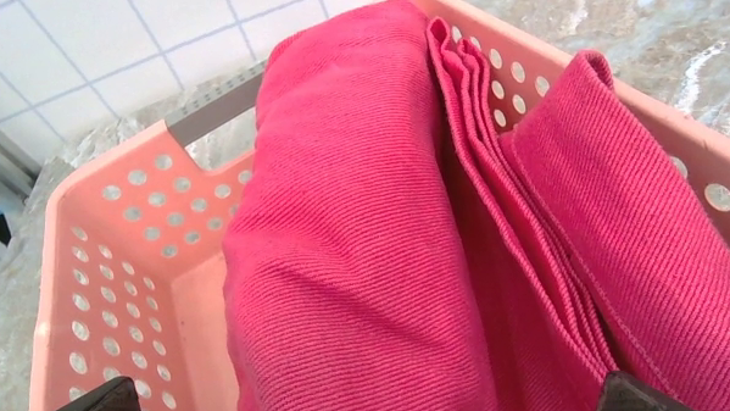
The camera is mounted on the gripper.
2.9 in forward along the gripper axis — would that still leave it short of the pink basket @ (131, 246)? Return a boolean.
true
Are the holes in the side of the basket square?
No, the holes in the basket are round.
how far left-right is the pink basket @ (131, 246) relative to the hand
Roughly 5.1 in to the left for the pink basket @ (131, 246).
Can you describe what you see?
I see bright pink ribbed fabric, folded or bundled, in a light pink plastic basket with round holes, with a white tiled surface behind it.
